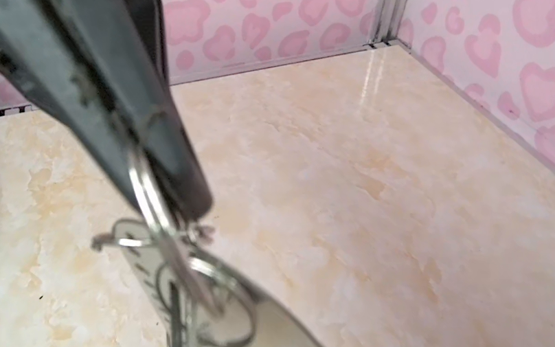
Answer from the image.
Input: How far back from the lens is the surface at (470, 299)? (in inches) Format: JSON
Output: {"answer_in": 19.6}
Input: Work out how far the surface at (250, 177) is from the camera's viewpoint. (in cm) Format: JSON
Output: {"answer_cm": 57.4}
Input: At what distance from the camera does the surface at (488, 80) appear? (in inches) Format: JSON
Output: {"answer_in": 29.0}
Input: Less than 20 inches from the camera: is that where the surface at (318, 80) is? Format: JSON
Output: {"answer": false}
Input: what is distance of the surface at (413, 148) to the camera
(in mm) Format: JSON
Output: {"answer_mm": 647}
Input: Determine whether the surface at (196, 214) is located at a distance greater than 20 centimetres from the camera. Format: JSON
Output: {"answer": false}
